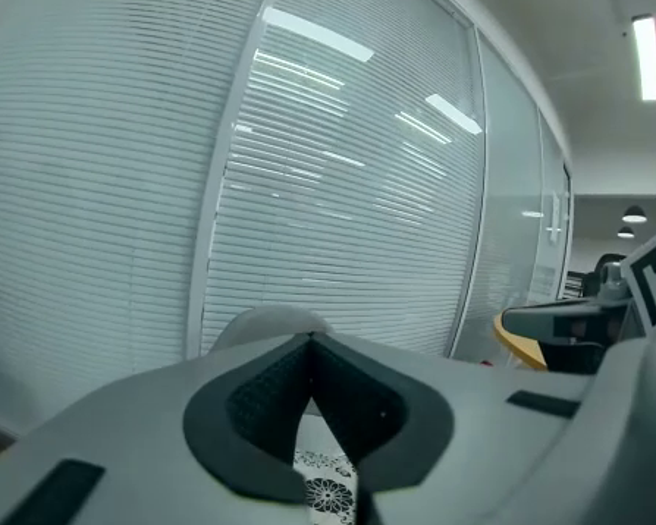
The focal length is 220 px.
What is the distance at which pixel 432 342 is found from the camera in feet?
3.018

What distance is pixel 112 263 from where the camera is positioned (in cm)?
37.6

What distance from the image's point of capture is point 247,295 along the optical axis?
0.540 metres

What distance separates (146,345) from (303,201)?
0.552m

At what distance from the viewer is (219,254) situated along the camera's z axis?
48.8 cm

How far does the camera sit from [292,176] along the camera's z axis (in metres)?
0.524

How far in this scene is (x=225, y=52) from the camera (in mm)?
365

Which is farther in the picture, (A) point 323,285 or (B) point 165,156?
(A) point 323,285

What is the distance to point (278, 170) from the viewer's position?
1.653 feet

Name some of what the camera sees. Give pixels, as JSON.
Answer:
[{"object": "cushion", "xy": [330, 502]}]

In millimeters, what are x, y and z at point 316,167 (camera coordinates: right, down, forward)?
(-28, -248, 545)

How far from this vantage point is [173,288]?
455 millimetres

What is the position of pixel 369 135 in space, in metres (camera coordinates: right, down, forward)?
(0.130, -0.374, 0.591)

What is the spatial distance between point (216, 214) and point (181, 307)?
243 millimetres

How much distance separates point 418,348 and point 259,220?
0.804 meters

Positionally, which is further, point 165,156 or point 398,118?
point 398,118

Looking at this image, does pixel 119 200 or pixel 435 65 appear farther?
pixel 435 65

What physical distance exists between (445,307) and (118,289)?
111.9 centimetres
